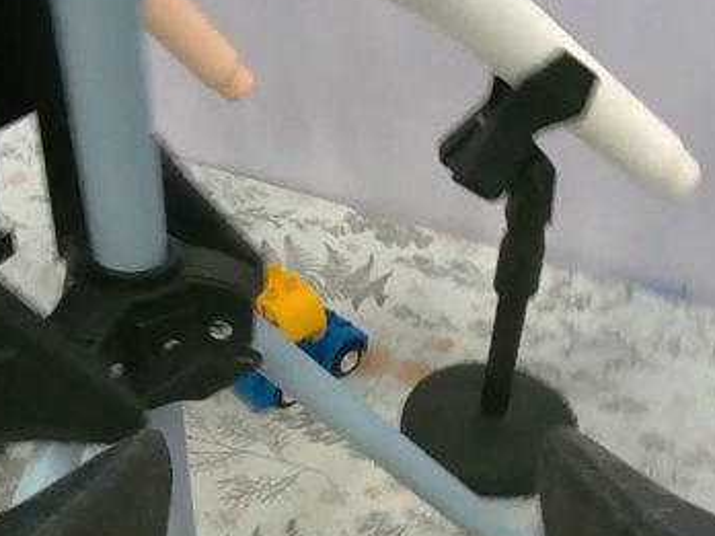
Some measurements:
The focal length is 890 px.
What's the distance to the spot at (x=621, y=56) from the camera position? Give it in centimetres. 62.7 centimetres
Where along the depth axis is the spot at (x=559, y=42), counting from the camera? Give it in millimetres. 403 millimetres
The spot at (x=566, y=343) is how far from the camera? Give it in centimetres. 63.2 centimetres
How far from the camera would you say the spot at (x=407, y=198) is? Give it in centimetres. 75.7 centimetres
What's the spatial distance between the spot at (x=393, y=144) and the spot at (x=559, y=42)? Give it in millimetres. 340 millimetres
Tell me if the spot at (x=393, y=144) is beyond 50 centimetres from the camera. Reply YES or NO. YES
